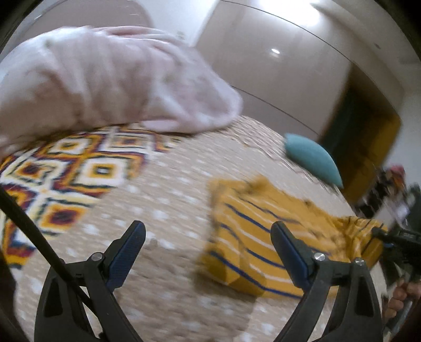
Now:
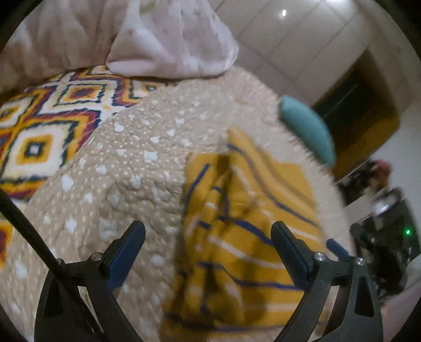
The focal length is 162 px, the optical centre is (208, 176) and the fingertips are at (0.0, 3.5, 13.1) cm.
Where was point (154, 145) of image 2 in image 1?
[186, 175]
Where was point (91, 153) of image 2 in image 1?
[146, 176]
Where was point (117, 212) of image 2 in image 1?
[167, 207]
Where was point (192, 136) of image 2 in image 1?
[211, 170]
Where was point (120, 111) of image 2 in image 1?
[159, 154]
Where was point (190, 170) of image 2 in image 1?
[212, 188]
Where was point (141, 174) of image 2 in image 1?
[180, 189]
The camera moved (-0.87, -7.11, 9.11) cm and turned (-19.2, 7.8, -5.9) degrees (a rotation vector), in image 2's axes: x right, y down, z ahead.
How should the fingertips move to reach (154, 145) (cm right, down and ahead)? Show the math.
In image 1: (186, 175)
Lens distortion: small
Without the rotation = (186, 175) rotated by (19.2, -7.8, 5.9) degrees = (164, 114)
Disparity in y = 114 - 145 = -31 px
Pixels from centre = 114 - 176 = -62 px
Depth = (focal length * move down - pixels from centre * move ahead) / disparity = (162 * (-7.11) - (-62) * 9.11) / (-31) = (-1151.82 - (-564.82)) / (-31) = -587 / (-31) = 18.9 cm
Right of the camera ~ -6.6 cm
Down from the camera ~ -3.8 cm
From the fingertips = (right, down, depth) - fingertips = (-6.6, -3.8, 18.9) - (0.0, 3.5, 13.1) = (-6.6, -7.3, 5.8) cm
Would closing now pinch that exact spot? no
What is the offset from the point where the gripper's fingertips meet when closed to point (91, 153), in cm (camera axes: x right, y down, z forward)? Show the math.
In image 1: (146, 176)
Lens distortion: too large to triangulate
Depth ~ 13.7 cm
Right of the camera ~ -12.3 cm
Down from the camera ~ -2.4 cm
From the fingertips = (right, down, depth) - fingertips = (-12.3, -2.4, 13.7) - (0.0, 3.5, 13.1) = (-12.3, -5.9, 0.6) cm
Would closing now pinch that exact spot? no
